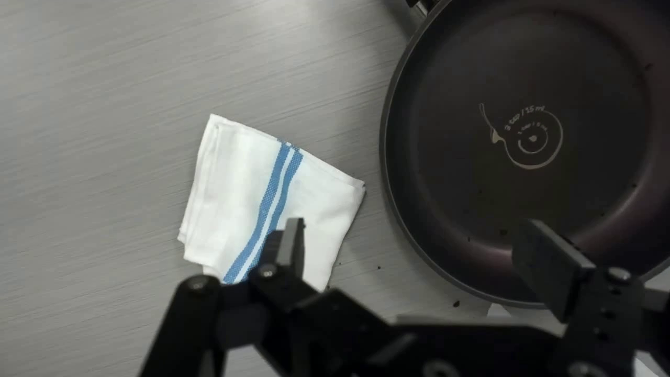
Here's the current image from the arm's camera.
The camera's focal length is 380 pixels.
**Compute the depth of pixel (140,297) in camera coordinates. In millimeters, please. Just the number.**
430

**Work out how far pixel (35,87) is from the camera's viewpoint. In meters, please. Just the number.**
0.377

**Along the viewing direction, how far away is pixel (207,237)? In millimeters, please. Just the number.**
392

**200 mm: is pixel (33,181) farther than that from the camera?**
Yep.

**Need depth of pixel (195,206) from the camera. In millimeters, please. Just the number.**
396

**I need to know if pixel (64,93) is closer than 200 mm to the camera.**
Nope.

